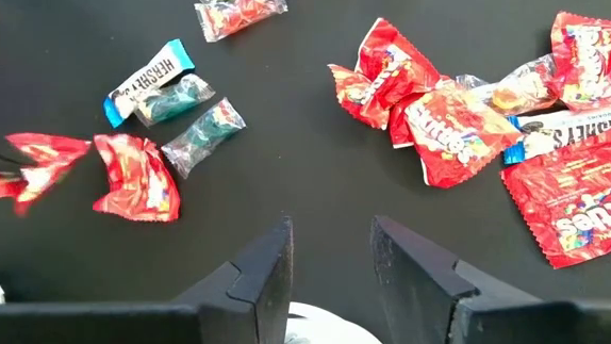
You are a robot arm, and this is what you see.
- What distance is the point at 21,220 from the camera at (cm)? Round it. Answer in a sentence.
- The camera is separated from the point at 21,220 by 34 centimetres.
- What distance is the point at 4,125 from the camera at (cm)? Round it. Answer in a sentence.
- The camera is separated from the point at 4,125 by 35 centimetres.
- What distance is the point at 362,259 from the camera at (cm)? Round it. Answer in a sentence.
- The camera is separated from the point at 362,259 by 26 centimetres.
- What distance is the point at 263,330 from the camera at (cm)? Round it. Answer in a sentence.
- The camera is separated from the point at 263,330 by 6 centimetres.
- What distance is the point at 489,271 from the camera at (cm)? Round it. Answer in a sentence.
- The camera is separated from the point at 489,271 by 24 centimetres.
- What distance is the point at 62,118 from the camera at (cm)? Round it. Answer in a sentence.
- The camera is separated from the point at 62,118 by 34 centimetres.
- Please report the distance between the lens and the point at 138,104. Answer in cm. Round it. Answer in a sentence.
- From the lens, the point at 138,104 is about 31 centimetres away.
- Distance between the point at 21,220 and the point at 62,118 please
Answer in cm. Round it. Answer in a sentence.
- The point at 62,118 lies at a distance from the point at 21,220 of about 11 centimetres.
